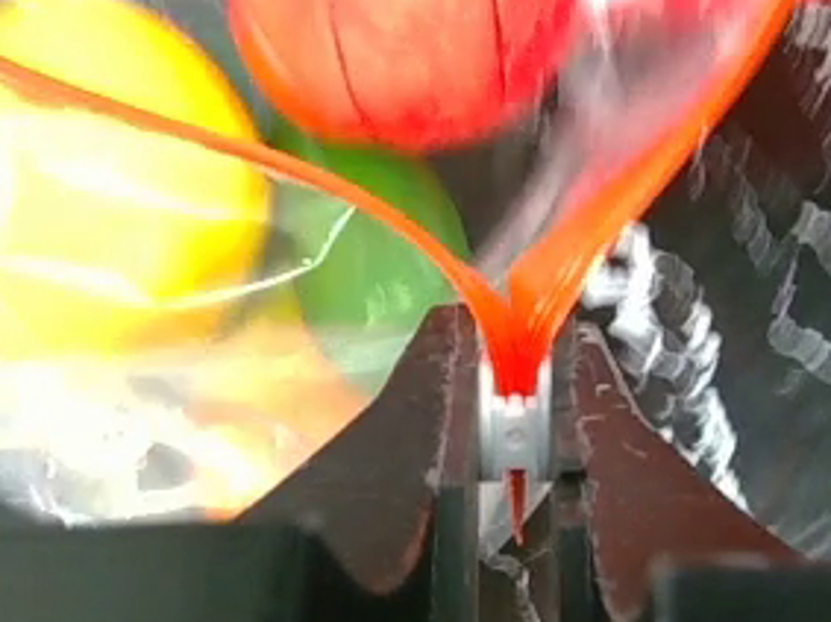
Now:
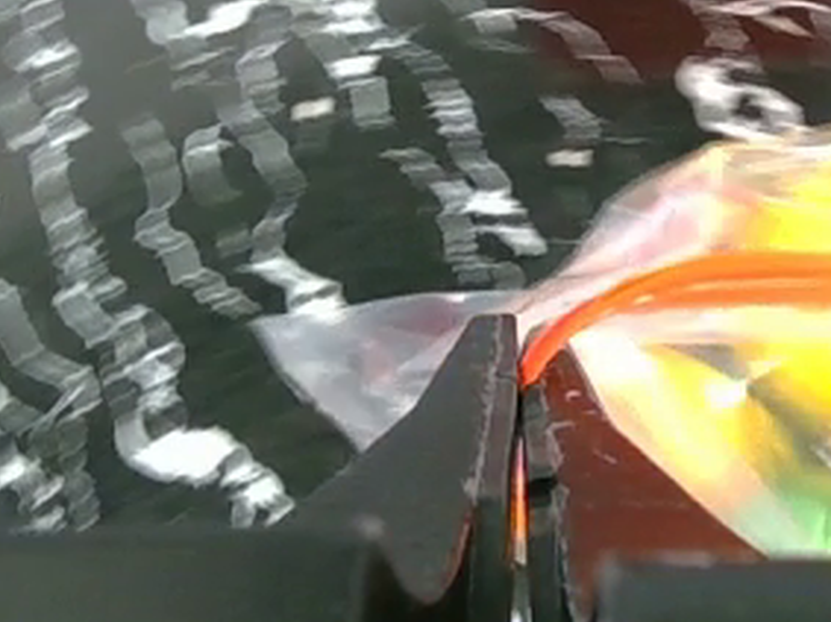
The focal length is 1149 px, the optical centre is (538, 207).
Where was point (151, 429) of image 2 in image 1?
out of view
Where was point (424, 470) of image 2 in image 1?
on the gripper
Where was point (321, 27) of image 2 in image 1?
hidden
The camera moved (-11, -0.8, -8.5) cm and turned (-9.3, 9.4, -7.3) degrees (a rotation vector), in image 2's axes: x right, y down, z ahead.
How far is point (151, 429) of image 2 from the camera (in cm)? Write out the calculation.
Match in image 1: out of view, so can't triangulate
Depth ~ 36.4 cm
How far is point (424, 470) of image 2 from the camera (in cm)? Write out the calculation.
Match in image 1: it moves with the camera, so can't triangulate
Depth ~ 9.9 cm
